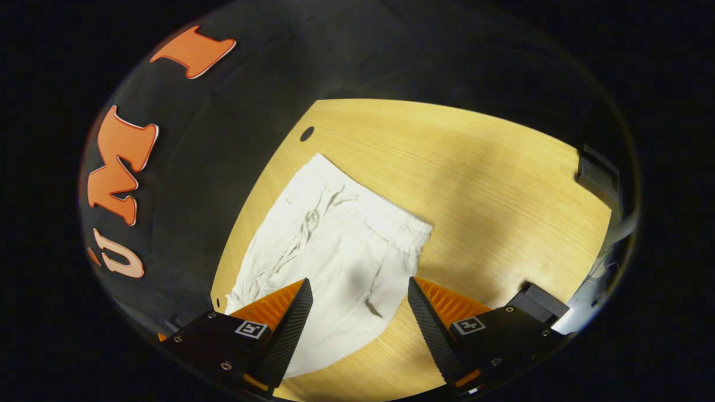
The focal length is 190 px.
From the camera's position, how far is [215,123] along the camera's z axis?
1.232 feet

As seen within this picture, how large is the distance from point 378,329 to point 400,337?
29 millimetres

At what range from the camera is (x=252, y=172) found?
0.55m

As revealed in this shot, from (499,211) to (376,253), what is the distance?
14.8 cm

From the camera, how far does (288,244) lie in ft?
1.03

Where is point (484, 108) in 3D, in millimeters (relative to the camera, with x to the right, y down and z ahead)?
(524, -435, 550)

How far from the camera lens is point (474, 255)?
5.98 inches

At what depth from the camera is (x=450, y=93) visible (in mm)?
515

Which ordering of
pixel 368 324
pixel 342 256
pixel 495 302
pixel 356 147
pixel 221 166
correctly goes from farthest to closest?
pixel 221 166 → pixel 356 147 → pixel 342 256 → pixel 368 324 → pixel 495 302

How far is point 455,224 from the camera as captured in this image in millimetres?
177

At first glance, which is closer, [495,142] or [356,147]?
[495,142]

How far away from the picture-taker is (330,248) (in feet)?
0.82

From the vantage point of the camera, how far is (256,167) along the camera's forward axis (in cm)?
54.8

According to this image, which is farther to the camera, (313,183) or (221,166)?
(221,166)

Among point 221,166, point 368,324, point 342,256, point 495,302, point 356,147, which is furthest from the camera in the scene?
point 221,166

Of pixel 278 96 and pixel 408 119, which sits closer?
pixel 408 119

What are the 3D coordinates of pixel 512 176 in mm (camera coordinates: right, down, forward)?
(170, -30, 151)

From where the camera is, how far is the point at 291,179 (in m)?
0.42

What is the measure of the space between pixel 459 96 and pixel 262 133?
0.71m

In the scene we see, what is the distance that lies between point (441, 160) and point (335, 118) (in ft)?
1.04

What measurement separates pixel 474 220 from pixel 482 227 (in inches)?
0.46

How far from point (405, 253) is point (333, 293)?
0.11m

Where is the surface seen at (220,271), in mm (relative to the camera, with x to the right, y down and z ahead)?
(-538, 316, 544)
